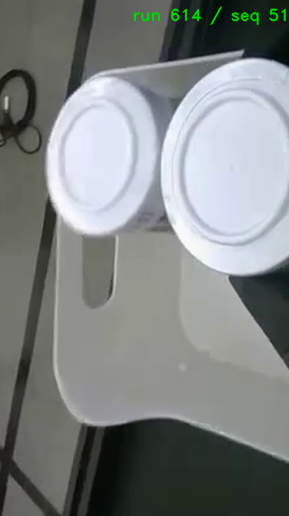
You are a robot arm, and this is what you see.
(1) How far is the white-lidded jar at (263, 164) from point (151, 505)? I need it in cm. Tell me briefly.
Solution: Just about 25.6 cm.
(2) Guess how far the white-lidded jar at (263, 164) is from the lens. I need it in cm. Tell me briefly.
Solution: 8.4 cm, roughly.
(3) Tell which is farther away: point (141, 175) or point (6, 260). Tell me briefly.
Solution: Point (6, 260), I'd say.
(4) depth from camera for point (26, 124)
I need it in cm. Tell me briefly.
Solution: 170.0 cm or so.
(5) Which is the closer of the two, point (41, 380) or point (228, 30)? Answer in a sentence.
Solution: It looks like point (228, 30) is nearer.
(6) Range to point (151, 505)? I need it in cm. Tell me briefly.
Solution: 27.5 cm from the camera.
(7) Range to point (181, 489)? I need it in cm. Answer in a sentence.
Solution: Point (181, 489) sits about 25.9 cm away.
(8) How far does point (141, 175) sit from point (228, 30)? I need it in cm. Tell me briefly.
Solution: roughly 14.3 cm
